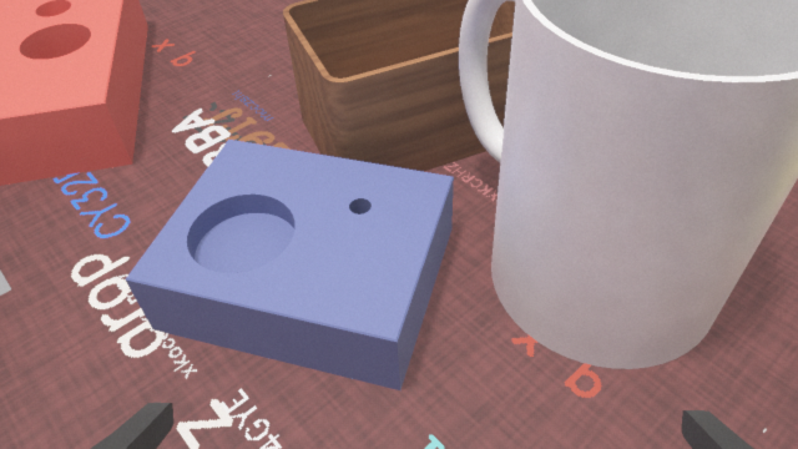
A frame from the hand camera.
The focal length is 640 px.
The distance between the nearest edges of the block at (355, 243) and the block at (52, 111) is 5.5 cm.
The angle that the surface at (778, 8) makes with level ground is 89 degrees.
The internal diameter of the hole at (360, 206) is 0.8 cm.
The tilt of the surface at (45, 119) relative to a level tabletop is 89 degrees.
